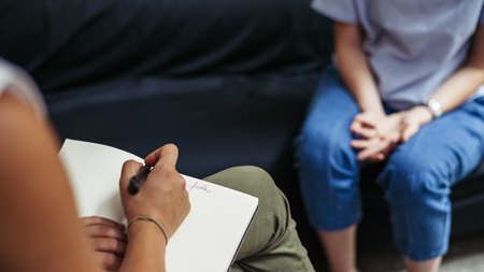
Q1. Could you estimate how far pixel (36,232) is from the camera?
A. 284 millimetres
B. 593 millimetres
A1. B. 593 millimetres

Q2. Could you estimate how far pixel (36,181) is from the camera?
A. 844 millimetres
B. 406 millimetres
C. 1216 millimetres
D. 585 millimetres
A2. D. 585 millimetres

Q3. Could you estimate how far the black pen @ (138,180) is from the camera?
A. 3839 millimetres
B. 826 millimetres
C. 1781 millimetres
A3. B. 826 millimetres

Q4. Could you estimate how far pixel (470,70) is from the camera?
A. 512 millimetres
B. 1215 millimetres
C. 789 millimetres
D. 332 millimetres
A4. B. 1215 millimetres

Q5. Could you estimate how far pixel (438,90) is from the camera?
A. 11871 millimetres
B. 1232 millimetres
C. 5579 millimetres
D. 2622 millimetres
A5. B. 1232 millimetres

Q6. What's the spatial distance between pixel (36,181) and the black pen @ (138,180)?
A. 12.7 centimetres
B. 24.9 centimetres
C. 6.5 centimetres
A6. B. 24.9 centimetres

